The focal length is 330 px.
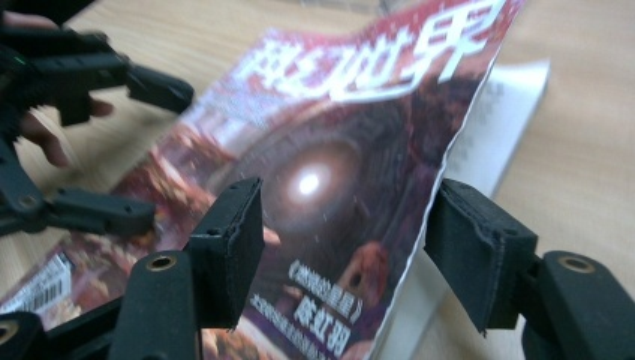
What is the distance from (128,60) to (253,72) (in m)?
0.081

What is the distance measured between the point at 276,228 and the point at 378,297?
0.053m

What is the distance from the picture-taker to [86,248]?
177 millimetres

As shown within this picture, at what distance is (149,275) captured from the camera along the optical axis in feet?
0.203

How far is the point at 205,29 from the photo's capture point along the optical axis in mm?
297

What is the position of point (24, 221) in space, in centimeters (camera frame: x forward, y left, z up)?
(13.6, 12.3, -1.7)

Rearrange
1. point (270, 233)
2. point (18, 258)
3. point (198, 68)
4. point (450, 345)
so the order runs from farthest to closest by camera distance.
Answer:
point (198, 68) → point (18, 258) → point (270, 233) → point (450, 345)

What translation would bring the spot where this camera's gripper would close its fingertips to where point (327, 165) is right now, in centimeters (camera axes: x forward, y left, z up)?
(4.1, 0.4, 1.3)

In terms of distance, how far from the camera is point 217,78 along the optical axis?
9.70 inches

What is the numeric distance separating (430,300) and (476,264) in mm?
54

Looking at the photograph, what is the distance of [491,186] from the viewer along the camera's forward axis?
13.9 centimetres

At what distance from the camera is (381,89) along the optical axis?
16.6cm

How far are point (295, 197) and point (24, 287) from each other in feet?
0.528

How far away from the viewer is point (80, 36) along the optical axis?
0.202 metres

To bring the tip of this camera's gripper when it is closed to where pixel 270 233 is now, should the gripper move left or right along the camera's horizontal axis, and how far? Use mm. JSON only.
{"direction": "left", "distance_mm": 29}

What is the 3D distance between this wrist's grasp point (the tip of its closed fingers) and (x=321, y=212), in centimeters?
3.0

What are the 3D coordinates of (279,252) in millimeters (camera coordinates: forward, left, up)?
(129, 15, -29)

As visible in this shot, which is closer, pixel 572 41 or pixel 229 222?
pixel 229 222

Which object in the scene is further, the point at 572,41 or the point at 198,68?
the point at 198,68

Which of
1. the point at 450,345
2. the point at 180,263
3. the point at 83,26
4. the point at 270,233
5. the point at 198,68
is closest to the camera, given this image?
the point at 180,263

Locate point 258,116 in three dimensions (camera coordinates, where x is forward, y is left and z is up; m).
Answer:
(0.192, 0.035, 0.037)

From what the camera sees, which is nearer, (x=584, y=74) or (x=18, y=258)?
(x=584, y=74)

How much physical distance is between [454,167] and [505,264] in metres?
0.088

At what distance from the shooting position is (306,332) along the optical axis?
11.4 centimetres

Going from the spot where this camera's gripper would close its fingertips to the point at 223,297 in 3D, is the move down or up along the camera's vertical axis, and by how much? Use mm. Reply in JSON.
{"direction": "down", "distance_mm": 19}

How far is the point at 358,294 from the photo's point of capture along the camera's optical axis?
113 mm

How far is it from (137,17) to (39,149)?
193 millimetres
